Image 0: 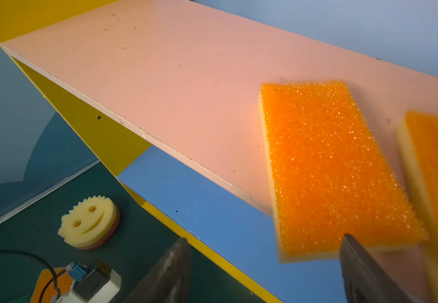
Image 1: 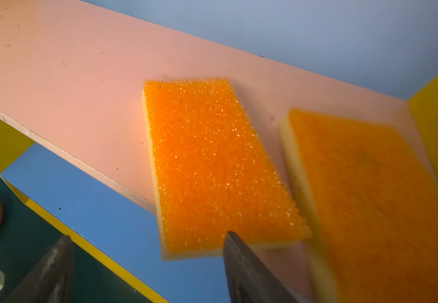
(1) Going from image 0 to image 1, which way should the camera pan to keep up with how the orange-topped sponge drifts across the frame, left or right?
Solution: left
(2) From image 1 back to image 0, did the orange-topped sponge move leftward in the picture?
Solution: no
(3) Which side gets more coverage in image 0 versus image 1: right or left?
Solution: left
